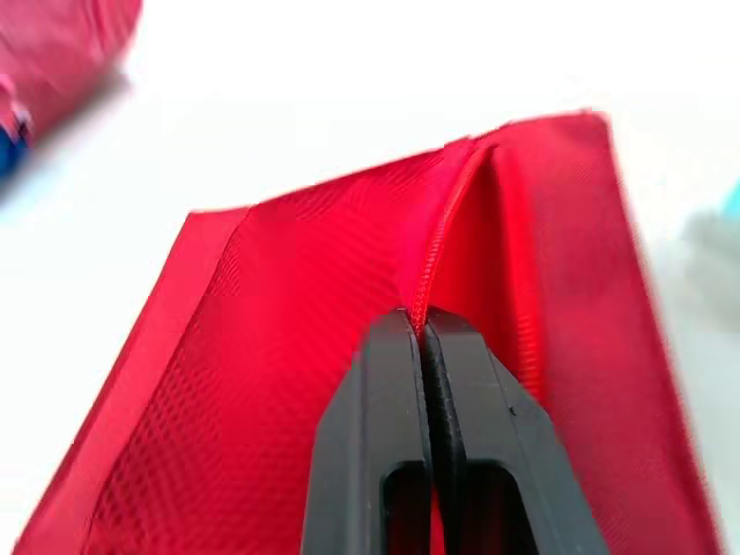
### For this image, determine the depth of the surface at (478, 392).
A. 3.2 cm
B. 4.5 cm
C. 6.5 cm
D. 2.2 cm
C. 6.5 cm

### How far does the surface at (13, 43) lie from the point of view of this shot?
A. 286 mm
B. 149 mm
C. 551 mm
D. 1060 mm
A. 286 mm

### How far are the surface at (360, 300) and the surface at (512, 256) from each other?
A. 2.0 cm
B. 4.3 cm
B. 4.3 cm

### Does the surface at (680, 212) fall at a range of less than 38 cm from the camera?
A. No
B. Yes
B. Yes

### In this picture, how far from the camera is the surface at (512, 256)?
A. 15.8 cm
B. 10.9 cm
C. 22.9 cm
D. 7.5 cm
B. 10.9 cm

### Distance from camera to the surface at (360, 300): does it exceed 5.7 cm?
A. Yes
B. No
A. Yes

